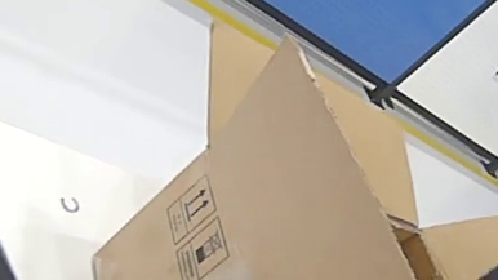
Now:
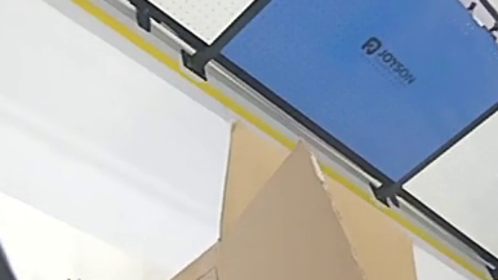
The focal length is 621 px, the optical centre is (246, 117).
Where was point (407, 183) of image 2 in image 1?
[400, 84]
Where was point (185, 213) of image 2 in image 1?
[175, 124]
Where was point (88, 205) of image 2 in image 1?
[81, 126]
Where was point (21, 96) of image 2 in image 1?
[1, 19]
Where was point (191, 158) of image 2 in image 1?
[182, 72]
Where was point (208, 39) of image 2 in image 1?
out of view
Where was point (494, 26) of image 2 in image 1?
out of view
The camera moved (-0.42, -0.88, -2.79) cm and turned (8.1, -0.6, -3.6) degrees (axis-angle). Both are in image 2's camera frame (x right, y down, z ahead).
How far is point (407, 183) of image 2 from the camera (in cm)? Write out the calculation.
In image 1: (400, 84)
Lens distortion: small
Corrected for the turn = (400, 84) rotated by (-8.1, 0.6, 3.6) degrees = (407, 182)
Parallax in y = 182 − 183 = -1 px, too small to triangulate
Depth ≈ 358.4 cm
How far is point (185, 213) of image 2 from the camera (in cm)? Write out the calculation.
In image 1: (175, 124)
Lens distortion: small
Corrected for the turn = (175, 124) rotated by (-8.1, 0.6, 3.6) degrees = (178, 208)
Parallax in x = 178 − 185 = -7 px, too small to triangulate
Depth ≈ 196.1 cm
